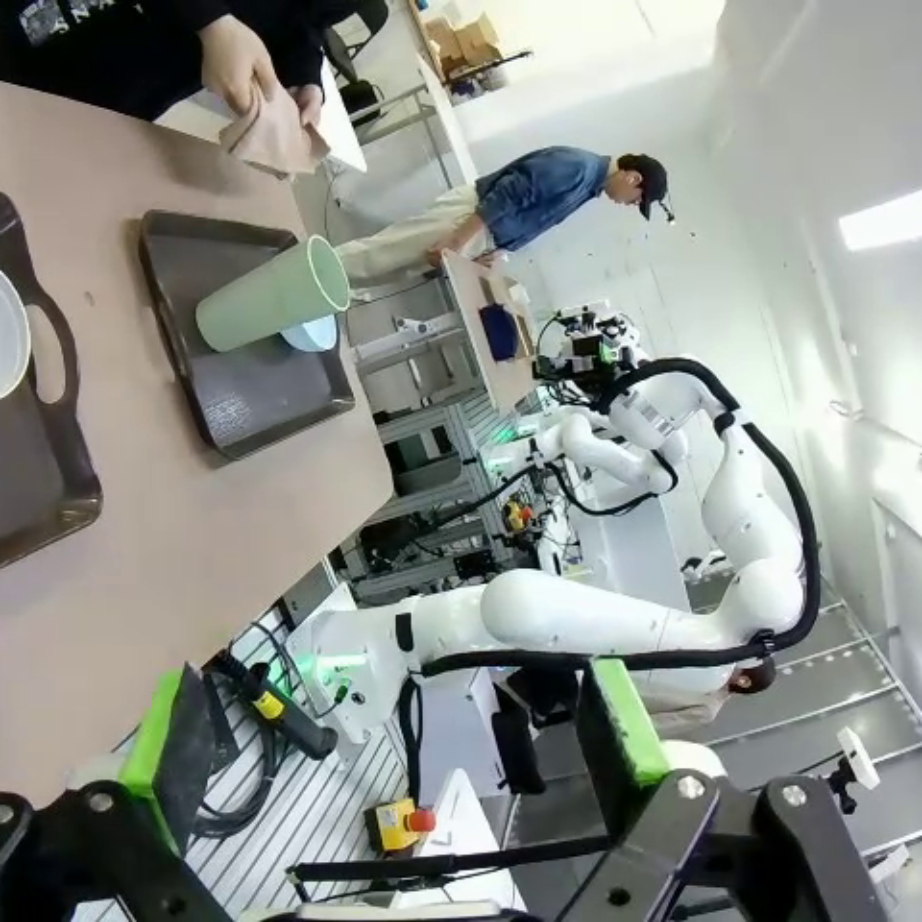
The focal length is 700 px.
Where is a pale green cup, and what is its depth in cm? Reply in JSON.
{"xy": [294, 289], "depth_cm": 68.8}
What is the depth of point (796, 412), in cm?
438.3
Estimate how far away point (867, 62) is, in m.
1.882
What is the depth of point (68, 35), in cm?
64.1
